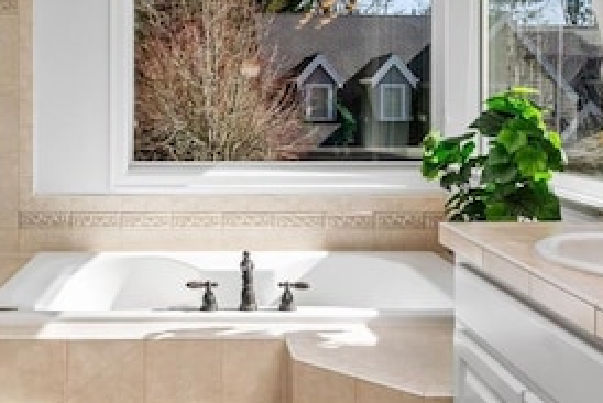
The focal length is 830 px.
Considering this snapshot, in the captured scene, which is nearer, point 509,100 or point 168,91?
point 509,100

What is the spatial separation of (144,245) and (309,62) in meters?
1.13

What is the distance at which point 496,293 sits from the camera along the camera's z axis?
1784mm

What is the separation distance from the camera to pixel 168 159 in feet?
12.6

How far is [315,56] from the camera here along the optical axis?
386cm

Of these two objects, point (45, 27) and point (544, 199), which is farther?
point (45, 27)

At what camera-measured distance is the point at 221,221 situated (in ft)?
12.2

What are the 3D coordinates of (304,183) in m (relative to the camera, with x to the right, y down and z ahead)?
(0.01, -0.09, 3.87)

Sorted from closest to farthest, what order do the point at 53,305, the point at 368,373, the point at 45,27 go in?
1. the point at 368,373
2. the point at 53,305
3. the point at 45,27

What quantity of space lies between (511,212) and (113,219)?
1.81 m

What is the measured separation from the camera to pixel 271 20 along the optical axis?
12.5 ft

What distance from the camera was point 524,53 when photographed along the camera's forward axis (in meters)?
3.31

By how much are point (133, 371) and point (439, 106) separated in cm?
202

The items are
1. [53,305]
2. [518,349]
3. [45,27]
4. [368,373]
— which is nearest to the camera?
[518,349]

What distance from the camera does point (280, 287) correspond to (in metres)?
3.57

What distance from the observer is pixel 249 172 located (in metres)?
3.86

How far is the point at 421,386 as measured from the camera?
2310 mm

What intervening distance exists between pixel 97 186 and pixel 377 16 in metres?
1.52

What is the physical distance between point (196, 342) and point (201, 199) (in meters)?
1.17

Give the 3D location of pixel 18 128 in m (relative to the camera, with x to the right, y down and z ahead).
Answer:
(-1.27, -0.32, 3.61)

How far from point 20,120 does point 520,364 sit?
2634 millimetres

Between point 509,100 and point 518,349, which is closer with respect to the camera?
point 518,349

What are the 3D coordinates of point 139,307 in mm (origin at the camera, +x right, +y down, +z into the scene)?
(-680, 436, 3496)
